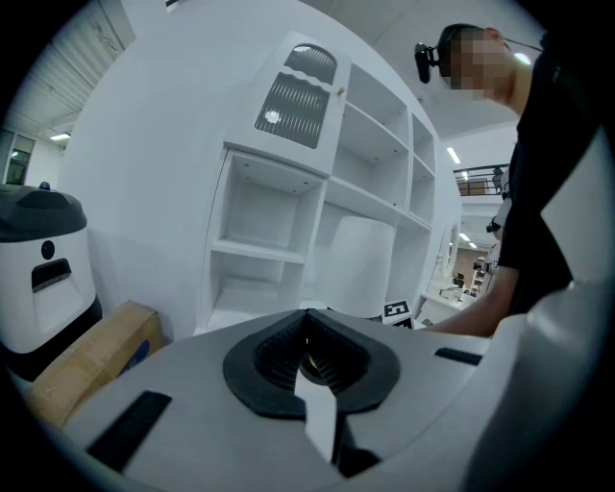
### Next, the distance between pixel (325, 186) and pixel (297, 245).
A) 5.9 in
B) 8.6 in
B) 8.6 in

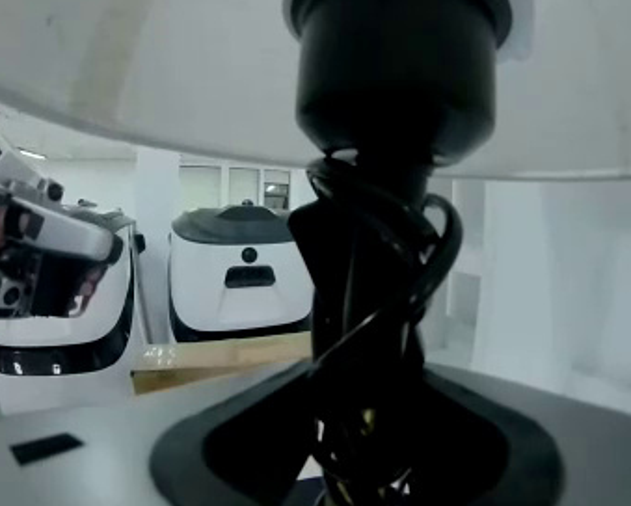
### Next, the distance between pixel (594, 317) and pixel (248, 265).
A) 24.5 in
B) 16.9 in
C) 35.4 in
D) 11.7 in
C) 35.4 in

